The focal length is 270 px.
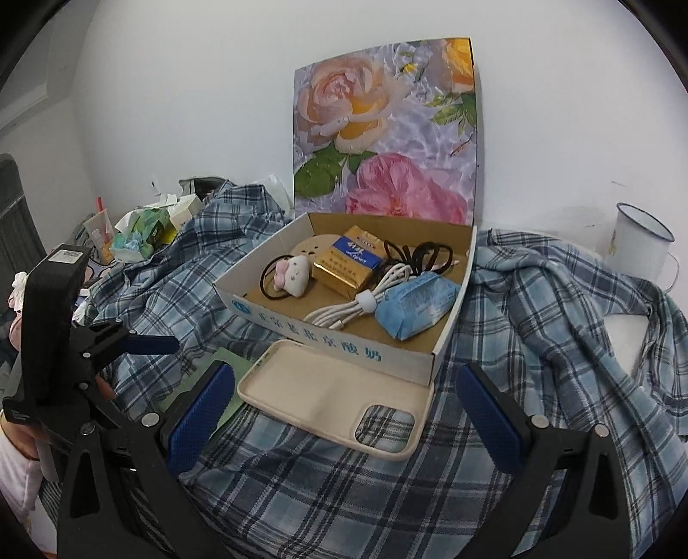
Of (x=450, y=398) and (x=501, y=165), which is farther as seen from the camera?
(x=501, y=165)

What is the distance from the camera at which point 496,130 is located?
291 mm

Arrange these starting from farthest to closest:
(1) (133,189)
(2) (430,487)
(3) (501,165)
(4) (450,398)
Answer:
1. (1) (133,189)
2. (3) (501,165)
3. (4) (450,398)
4. (2) (430,487)

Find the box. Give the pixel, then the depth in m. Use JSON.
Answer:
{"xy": [344, 344], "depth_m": 0.189}

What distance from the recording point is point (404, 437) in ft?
0.50

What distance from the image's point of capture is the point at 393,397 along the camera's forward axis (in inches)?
7.09

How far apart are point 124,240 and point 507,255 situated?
65.1cm

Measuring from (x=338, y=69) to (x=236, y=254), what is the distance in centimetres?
33.7

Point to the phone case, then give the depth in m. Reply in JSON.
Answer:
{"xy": [336, 404], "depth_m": 0.182}

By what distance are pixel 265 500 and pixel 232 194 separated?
1.602ft

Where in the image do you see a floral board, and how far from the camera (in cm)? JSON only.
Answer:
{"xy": [387, 129], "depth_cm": 30.8}

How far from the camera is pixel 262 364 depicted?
221 mm

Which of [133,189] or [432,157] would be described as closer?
[432,157]

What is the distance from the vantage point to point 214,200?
441 mm

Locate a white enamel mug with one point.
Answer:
(637,245)

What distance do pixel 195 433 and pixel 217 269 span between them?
342mm

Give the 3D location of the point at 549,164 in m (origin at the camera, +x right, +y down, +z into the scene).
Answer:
(0.310, -0.184, 0.272)

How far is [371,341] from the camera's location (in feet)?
0.56

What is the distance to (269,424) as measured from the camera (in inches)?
6.98

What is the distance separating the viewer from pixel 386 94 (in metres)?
0.29

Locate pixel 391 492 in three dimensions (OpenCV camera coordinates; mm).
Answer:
(30, 126, 125)
